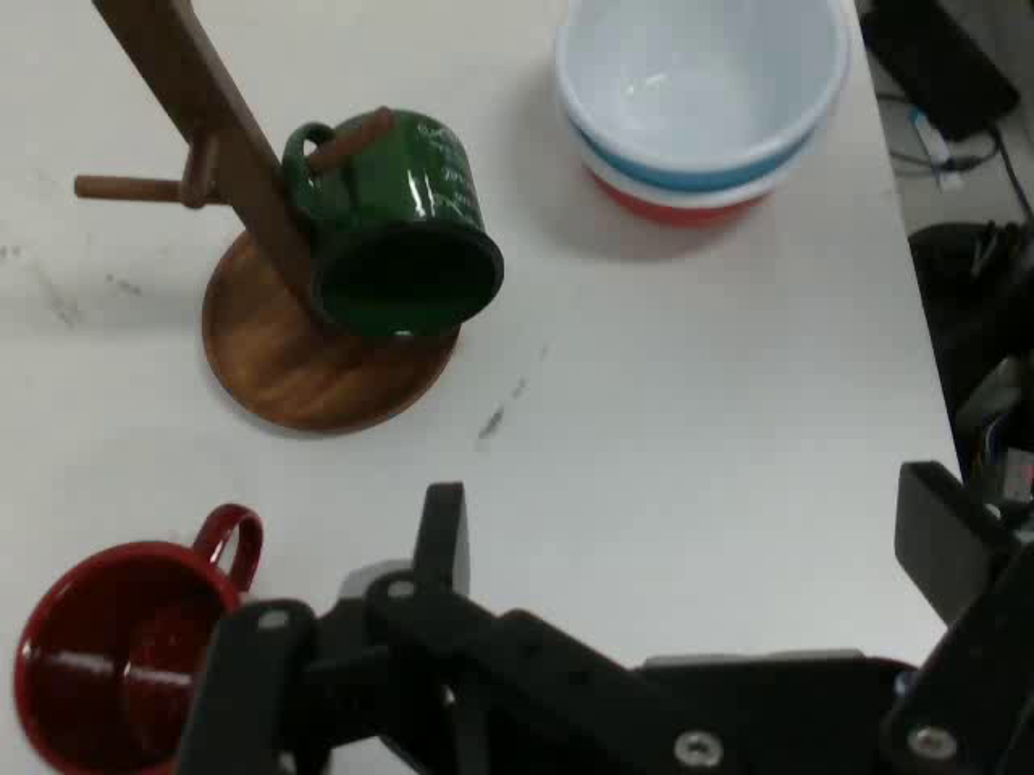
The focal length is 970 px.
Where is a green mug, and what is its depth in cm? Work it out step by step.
Pixel: (407, 262)
Edges: (313, 242), (479, 205)
Size in pixels = sqrt((479 - 313)**2 + (242 - 205)**2) = 170 px
Actual size ~ 7.8 cm
Depth = focal length * actual size / size in pixels = 970 * 7.8 / 170 = 44.5 cm
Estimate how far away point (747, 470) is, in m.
0.508
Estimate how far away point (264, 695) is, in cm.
11.2
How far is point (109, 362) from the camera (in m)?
0.545
